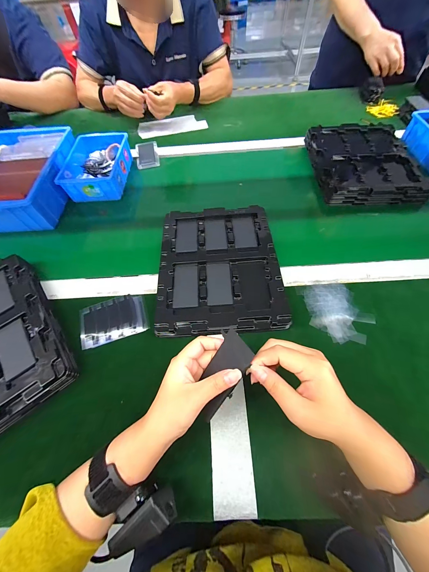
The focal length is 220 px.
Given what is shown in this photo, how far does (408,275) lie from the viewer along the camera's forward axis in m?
0.389

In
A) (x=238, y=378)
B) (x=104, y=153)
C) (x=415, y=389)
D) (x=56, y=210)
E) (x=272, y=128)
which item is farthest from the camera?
(x=272, y=128)

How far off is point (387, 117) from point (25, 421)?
112.0 centimetres

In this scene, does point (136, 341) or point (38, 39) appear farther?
point (38, 39)

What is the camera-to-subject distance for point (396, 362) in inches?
12.74

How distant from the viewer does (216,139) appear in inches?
25.10

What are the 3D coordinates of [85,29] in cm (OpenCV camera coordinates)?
(-41.2, -81.9, 69.0)

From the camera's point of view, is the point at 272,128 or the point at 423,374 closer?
the point at 423,374

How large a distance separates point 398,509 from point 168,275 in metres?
0.391

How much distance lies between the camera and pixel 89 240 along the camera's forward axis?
0.650 metres

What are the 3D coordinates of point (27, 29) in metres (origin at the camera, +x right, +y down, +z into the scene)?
(-0.616, -0.843, 0.711)

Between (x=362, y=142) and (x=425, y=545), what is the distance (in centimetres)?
73.5

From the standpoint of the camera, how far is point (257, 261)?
398 millimetres

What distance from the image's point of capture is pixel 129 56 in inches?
28.69

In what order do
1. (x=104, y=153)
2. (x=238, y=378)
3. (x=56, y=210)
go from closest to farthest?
(x=238, y=378)
(x=56, y=210)
(x=104, y=153)

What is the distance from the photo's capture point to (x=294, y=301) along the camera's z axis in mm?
378

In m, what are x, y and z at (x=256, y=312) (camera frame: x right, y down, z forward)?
(0.067, 0.042, 0.345)

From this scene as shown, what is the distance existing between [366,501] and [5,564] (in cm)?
33.8

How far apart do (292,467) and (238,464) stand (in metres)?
0.066

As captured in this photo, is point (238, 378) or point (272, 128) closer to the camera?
point (238, 378)

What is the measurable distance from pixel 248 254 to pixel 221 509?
362 mm

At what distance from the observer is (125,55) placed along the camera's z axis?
73.1 centimetres

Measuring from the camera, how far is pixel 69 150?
56.0cm
